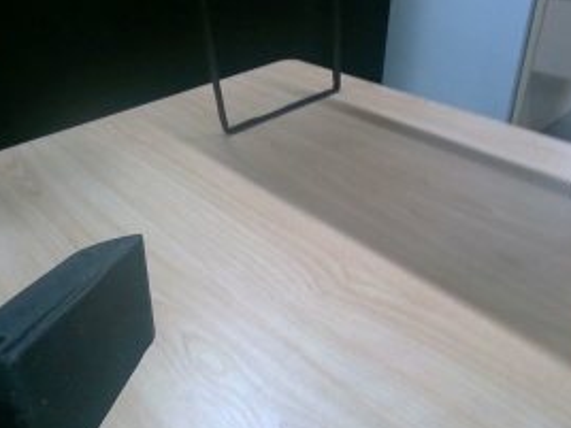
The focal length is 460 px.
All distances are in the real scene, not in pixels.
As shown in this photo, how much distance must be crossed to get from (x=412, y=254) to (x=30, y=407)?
383mm

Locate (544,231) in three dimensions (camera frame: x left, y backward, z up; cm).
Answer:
(-25.0, -42.6, -1.6)

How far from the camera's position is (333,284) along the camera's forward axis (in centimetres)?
39.0

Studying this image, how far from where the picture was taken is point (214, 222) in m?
0.48

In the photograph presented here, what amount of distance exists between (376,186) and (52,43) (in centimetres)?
79.5

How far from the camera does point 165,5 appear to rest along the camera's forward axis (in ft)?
3.62

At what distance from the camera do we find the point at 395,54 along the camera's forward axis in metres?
2.05

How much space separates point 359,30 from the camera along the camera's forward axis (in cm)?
161.2

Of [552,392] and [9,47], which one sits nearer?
[552,392]

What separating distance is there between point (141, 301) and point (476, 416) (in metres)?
0.26

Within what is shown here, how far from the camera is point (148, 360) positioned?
340 mm

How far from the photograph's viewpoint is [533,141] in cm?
58.1

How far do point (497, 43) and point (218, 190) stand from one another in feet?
5.05

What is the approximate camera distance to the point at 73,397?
0.233 feet

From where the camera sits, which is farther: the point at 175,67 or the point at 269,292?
the point at 175,67

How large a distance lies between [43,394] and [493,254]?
405mm

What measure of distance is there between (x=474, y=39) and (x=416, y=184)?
1482 millimetres

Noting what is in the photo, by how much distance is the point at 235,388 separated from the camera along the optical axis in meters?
0.31

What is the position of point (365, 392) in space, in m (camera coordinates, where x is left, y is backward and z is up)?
(-0.053, -0.299, -0.117)

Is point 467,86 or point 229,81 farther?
point 467,86

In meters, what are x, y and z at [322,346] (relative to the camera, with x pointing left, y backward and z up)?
(-0.028, -0.335, -0.096)

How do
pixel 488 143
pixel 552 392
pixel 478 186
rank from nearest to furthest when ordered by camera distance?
pixel 552 392, pixel 478 186, pixel 488 143

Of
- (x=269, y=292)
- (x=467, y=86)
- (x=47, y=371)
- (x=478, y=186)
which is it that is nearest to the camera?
(x=47, y=371)
